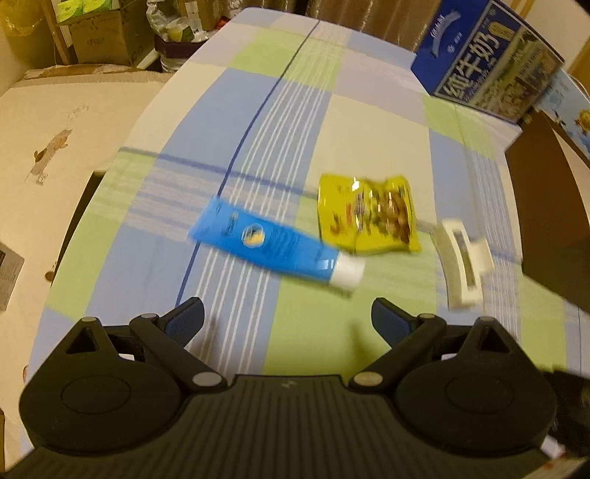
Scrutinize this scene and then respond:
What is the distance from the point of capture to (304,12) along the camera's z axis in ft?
3.380

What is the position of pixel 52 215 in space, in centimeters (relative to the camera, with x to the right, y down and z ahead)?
(-53.7, -4.9, 45.7)

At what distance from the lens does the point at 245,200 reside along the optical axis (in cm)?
23.8

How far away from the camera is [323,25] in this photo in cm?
42.8

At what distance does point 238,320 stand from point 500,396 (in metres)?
0.177

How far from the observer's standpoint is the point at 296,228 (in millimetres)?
236

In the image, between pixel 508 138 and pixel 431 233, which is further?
pixel 508 138

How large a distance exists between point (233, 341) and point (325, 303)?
0.250 feet

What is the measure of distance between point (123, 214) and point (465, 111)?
1.763 ft

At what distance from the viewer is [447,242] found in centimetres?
23.6

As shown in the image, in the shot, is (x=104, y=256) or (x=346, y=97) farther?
(x=346, y=97)

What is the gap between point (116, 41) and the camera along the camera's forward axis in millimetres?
598

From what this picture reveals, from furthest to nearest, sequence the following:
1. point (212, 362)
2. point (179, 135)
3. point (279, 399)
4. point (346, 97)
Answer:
point (346, 97) → point (179, 135) → point (212, 362) → point (279, 399)

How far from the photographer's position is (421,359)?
7.2cm

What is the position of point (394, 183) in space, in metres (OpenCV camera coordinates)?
(0.103, -0.053, 0.256)

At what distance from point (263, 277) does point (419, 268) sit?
0.480ft

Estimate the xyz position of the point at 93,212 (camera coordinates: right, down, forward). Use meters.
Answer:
(-0.179, -0.022, 0.206)

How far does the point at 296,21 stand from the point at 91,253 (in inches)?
20.36

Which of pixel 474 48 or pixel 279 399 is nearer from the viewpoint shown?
pixel 279 399

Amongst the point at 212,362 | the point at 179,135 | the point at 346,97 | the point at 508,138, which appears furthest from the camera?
the point at 508,138

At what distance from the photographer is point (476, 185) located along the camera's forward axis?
30.6 centimetres

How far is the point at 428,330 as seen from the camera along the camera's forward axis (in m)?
0.084

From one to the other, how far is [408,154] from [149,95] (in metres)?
0.714
